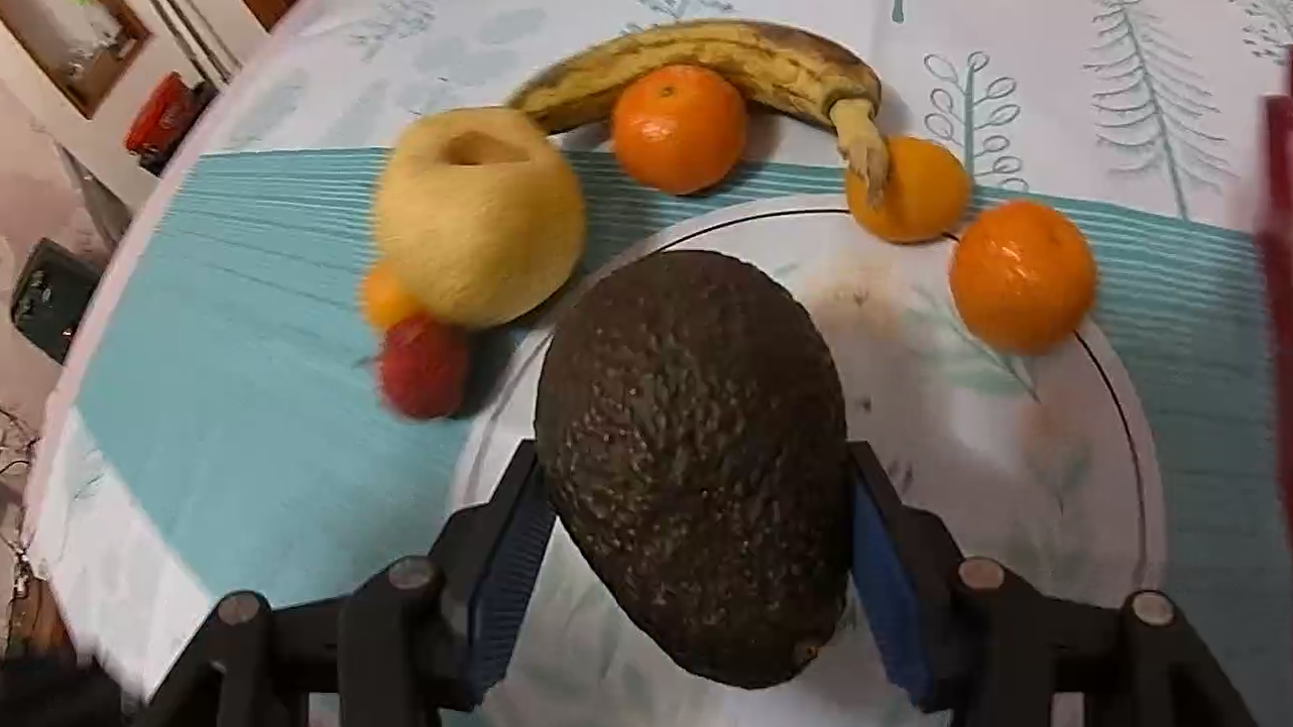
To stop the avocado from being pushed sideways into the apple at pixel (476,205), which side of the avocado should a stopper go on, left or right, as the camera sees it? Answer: left
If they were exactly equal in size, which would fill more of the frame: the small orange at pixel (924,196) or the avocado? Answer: the avocado
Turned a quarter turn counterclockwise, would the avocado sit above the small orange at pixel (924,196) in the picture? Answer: no
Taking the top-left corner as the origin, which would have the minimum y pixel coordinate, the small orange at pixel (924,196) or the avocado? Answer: the small orange
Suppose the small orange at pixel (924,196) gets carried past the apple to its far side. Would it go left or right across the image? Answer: left
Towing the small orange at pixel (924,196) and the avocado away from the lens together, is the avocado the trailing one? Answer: yes
